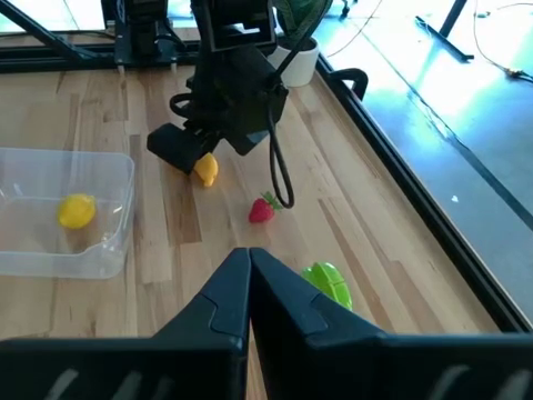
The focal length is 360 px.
Query: What width must the gripper clear to close on the lemon @ (76, 209)?
1) 9.0 cm
2) 4.5 cm
Result: 2
